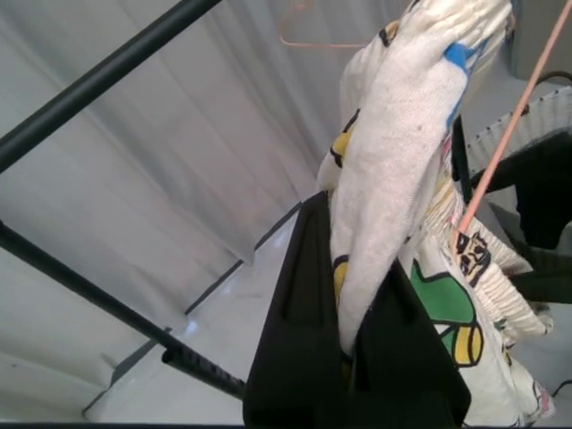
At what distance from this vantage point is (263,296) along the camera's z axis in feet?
5.111

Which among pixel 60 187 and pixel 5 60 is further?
pixel 60 187

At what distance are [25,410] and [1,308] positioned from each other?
0.410 m

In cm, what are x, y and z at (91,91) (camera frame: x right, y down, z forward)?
(-21.3, -13.6, 43.1)

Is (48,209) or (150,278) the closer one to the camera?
(48,209)

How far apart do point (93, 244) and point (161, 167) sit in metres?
0.349

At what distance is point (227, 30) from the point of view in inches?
49.45

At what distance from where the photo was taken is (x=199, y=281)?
1.651 metres

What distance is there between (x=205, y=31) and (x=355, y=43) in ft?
2.010

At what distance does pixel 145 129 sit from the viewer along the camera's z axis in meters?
1.276

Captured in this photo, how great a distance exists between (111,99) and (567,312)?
4.775 feet

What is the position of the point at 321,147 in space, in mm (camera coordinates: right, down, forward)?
(147, -275, 1583)

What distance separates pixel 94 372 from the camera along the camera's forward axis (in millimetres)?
1550

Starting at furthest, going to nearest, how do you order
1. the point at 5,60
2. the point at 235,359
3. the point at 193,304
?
the point at 193,304, the point at 235,359, the point at 5,60

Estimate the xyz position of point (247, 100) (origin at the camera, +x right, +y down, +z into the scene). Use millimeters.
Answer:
(-138, -416, 1426)

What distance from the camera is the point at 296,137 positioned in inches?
62.01

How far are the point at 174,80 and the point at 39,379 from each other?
1.168m

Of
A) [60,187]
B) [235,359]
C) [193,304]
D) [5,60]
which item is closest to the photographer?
[5,60]

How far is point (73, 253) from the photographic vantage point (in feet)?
4.232

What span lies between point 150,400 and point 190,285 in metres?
0.456

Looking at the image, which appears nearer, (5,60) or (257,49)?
(5,60)

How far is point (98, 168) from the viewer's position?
4.057 feet

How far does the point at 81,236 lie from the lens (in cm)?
130.2
